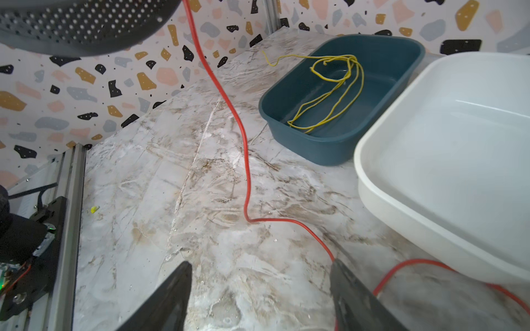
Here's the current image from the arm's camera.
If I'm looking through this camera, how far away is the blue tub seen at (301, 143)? around 9.8in
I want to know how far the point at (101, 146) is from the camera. around 19.5in
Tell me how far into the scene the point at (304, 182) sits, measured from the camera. around 10.5in
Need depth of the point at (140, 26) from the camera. around 5.6in
